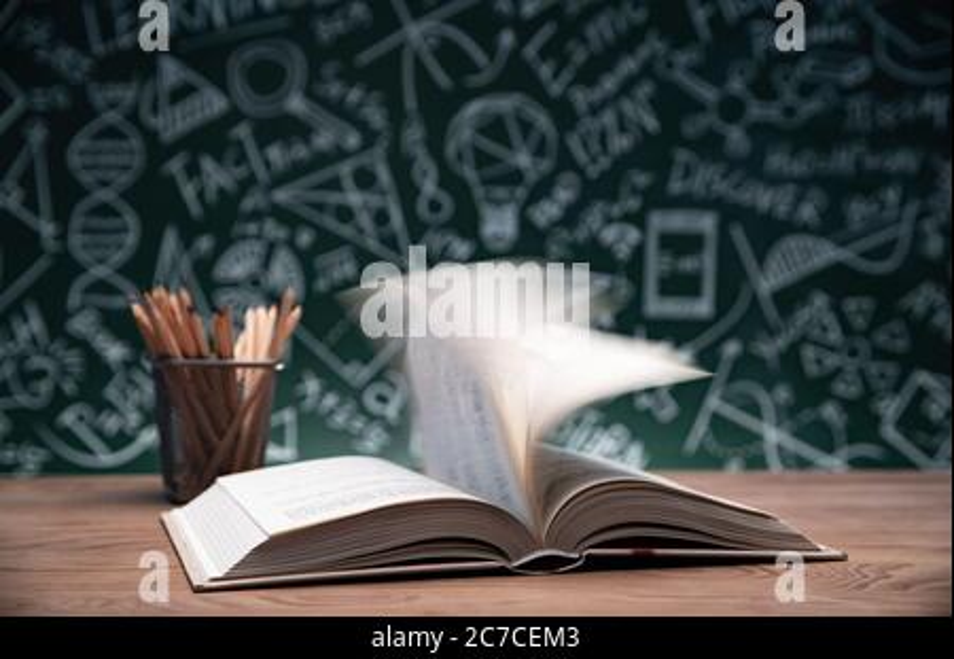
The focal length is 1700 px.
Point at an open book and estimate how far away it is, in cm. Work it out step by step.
Pixel: (475, 484)
Endpoints: (164, 522), (838, 554)
Span in the image = √((838 − 164)² + (554 − 522)²) = 675 px
True span ≈ 35.7 cm
Distance = focal length × true span / span in the image = 1700 × 35.7 / 675 = 89.9 cm
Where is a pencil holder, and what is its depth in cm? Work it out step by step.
Pixel: (210, 420)
Endpoints: (172, 501), (240, 361)
Span in the image = √((240 − 172)² + (501 − 361)²) = 156 px
True span ≈ 10.0 cm
Distance = focal length × true span / span in the image = 1700 × 10.0 / 156 = 109.0 cm
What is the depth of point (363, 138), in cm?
141.3
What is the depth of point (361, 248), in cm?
141.6
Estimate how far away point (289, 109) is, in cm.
140.5
